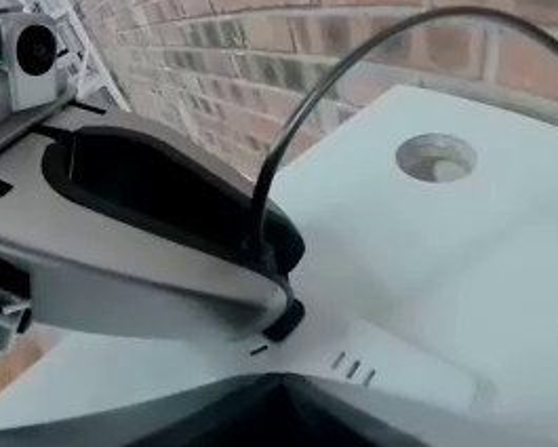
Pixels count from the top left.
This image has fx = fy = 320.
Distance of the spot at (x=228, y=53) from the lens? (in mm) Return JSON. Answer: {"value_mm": 508}
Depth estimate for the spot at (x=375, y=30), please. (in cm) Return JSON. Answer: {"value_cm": 27.4}
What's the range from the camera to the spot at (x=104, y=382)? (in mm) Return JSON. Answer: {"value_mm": 157}
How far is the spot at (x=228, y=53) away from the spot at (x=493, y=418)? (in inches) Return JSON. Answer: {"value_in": 22.8}
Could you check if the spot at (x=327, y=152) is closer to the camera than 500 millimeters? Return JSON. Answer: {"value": true}
